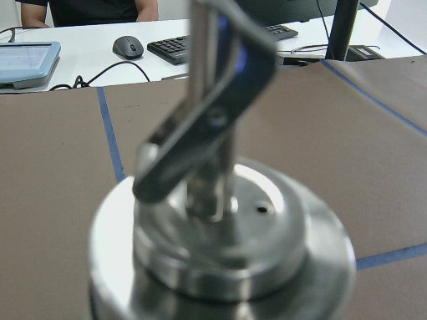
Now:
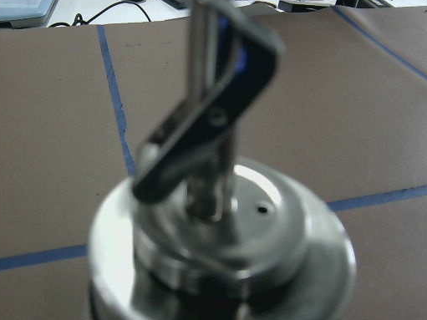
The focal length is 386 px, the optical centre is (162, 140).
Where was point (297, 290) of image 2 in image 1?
moved
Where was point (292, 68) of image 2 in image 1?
[287, 124]
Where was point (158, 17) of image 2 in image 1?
[156, 75]
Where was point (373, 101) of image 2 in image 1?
[368, 155]
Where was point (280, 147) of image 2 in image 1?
hidden
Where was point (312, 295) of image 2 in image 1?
moved
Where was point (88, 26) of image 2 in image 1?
[88, 88]
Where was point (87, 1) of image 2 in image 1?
[86, 60]
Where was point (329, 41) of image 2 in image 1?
[321, 95]
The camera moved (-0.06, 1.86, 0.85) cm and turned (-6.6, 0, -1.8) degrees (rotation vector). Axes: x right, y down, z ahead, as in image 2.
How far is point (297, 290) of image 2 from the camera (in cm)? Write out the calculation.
In image 1: it moved, so can't triangulate
Depth ≈ 14.7 cm
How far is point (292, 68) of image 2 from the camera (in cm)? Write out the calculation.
In image 1: (287, 124)
Lens distortion: small
Corrected for the turn = (287, 124) rotated by (6.6, 0, 1.8) degrees = (290, 83)
Shift in y = 83 − 68 = 15 px
Pixels from centre = 83 − 140 = -57 px
Depth = (focal length × move down − pixels from centre × move ahead) ÷ shift = (386 × 1.86 − (-57) × 0.85) ÷ 15 = (717.96 − (-48.45)) ÷ 15 = 766.41 ÷ 15 = 51.1 cm
